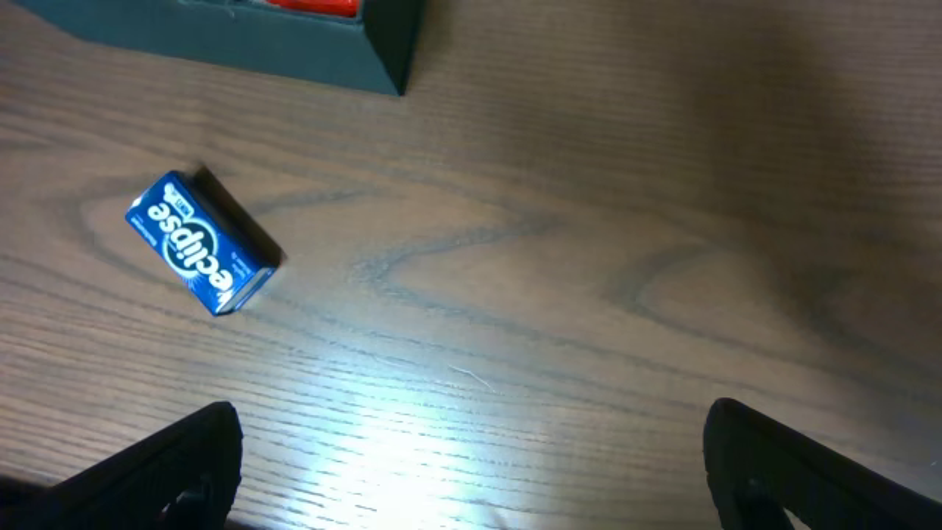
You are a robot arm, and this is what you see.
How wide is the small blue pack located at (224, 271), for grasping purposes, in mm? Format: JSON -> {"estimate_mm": 36}
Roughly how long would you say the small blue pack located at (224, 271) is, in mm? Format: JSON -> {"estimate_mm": 79}
